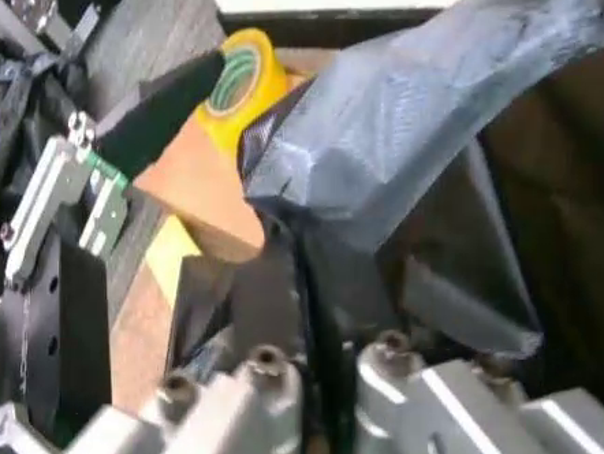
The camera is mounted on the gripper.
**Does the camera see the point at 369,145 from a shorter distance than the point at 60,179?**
yes

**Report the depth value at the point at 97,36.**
The distance from the camera to the point at 97,36 comes out to 1.002m.

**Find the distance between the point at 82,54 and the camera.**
In this image, the depth of the point at 82,54 is roughly 0.997m.

